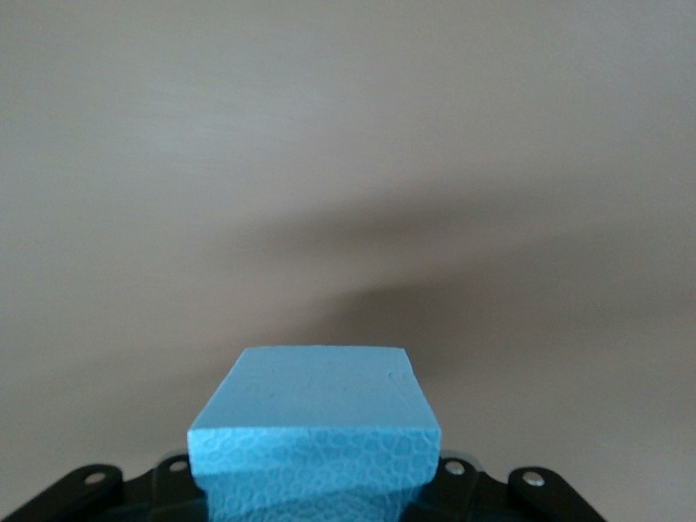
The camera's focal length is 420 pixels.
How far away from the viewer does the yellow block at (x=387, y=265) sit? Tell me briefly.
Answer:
This image doesn't seem to have a yellow block in it.
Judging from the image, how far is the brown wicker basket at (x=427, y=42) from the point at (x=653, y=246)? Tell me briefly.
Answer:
I don't see any brown wicker basket in this image.
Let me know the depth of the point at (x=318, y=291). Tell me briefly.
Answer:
Estimated at 287 mm.
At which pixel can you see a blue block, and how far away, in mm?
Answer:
(x=315, y=430), 105 mm
